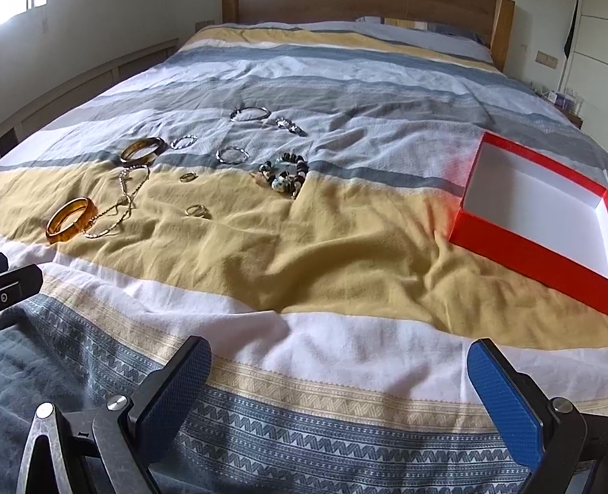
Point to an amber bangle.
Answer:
[70, 220]

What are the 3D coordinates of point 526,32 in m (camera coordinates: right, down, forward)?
(1.339, -1.393, 1.136)

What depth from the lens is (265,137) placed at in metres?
0.401

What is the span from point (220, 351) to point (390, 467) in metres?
0.122

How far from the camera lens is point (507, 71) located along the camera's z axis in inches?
53.70

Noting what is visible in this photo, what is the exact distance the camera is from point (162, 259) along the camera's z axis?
0.233 metres

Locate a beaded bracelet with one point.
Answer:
(284, 174)

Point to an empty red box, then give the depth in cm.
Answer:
(548, 213), 26.9 cm

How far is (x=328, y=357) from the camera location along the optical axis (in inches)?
6.81

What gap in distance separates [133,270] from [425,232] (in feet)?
0.841

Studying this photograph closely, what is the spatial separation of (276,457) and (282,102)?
20.81 inches

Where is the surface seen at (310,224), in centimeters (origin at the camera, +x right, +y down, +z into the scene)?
(0.6, -2.0, 26.5)

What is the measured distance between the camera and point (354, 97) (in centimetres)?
52.7

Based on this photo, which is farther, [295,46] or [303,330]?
[295,46]

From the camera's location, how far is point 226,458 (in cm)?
13.6

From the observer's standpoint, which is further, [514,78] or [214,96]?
[514,78]

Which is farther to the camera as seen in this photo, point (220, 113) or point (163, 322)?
point (220, 113)

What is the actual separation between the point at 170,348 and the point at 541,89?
231.5cm

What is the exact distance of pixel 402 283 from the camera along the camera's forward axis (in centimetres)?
21.3

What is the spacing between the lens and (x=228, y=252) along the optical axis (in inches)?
8.82
